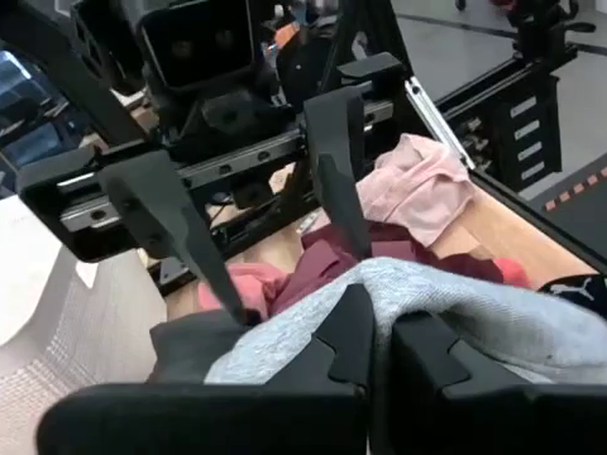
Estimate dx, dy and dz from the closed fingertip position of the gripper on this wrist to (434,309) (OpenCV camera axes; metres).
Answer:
(0.010, -0.002, -0.020)

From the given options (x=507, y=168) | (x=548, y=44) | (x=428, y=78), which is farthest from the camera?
(x=428, y=78)

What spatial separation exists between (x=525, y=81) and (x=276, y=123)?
540mm

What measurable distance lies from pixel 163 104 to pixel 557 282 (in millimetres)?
308

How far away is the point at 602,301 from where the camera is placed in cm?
29.3

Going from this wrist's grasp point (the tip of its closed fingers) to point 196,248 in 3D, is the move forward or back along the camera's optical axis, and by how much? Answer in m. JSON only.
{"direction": "forward", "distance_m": 0.059}

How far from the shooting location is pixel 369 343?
0.235 feet

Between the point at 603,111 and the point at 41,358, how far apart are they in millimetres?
2074

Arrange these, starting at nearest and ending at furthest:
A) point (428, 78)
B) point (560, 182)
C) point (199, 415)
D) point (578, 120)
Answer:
point (199, 415) → point (560, 182) → point (578, 120) → point (428, 78)

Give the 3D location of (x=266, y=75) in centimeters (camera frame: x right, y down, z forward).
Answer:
(-1.8, -7.5, 20.4)

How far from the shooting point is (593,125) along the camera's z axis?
1609 mm

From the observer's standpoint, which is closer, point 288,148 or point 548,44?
point 288,148

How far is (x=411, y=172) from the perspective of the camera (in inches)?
19.13

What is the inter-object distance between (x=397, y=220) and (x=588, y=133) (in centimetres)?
159.4

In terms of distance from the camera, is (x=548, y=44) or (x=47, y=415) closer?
(x=47, y=415)

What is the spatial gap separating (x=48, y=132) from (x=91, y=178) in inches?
156.62

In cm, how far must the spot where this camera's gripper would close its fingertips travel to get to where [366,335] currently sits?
3.5

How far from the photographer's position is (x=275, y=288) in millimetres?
385

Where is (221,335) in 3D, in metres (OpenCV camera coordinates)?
(-0.066, 0.089, 0.340)

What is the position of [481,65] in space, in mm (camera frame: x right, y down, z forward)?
(1080, -988, 2409)

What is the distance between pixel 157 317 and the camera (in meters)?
0.538

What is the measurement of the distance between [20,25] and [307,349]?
501 mm

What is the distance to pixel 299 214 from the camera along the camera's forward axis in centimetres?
62.0

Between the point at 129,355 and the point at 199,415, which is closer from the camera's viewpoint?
the point at 199,415

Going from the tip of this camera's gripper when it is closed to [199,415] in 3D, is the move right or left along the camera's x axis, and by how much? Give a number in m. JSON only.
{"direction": "left", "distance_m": 0.028}

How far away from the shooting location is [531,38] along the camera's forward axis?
587mm

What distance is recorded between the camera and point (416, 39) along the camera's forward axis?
10.411ft
